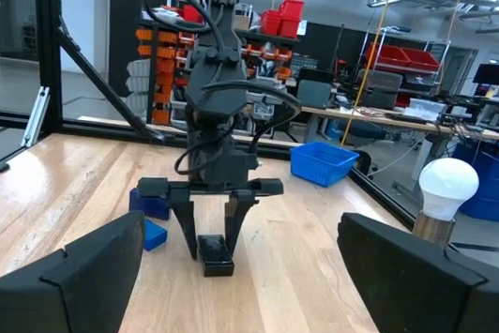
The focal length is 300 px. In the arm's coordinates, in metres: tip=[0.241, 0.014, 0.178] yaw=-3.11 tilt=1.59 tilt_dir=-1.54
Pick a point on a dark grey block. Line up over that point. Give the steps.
Dark grey block: at (216, 255)
Spot straight below the gripper: below the image
Gap right in the image ≈ 0.015 m
Gap up in the image ≈ 0.212 m
Image right, in the arm's axes = (cos(yaw), sin(yaw)) = (cos(-3.11), sin(-3.11)) = (-1.000, -0.032)
Image up, in the arm's axes = (-sin(yaw), cos(yaw)) = (0.032, -1.000)
Move = gap right · image right + gap up · image up = 0.015 · (-1.000, -0.032) + 0.212 · (0.032, -1.000) = (-0.008, -0.212) m
New position = tip + move = (0.241, 0.014) + (-0.008, -0.212) = (0.233, -0.198) m
Length of the move = √((-0.008)² + (-0.212)²) = 0.212 m
Lined up to begin with (within 0.02 m)? 0.212 ≥ 0.02, so no
